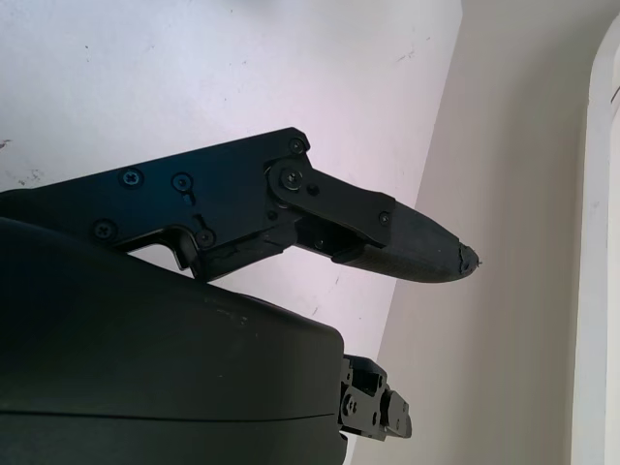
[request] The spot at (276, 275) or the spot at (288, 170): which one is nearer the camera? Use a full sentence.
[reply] Of the spot at (276, 275) and the spot at (288, 170), the lower depth value goes to the spot at (288, 170).
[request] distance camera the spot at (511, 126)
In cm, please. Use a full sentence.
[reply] Measured from the camera, the spot at (511, 126) is 67 centimetres away.
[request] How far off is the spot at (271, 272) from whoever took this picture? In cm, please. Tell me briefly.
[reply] The spot at (271, 272) sits 34 centimetres from the camera.
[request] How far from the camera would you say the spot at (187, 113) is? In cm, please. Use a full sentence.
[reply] In camera coordinates, the spot at (187, 113) has a depth of 24 centimetres.
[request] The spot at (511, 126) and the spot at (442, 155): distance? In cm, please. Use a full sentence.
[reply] In the real scene, the spot at (511, 126) and the spot at (442, 155) are separated by 13 centimetres, point to point.
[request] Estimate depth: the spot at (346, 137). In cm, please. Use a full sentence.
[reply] From the viewpoint of this photo, the spot at (346, 137) is 43 centimetres away.
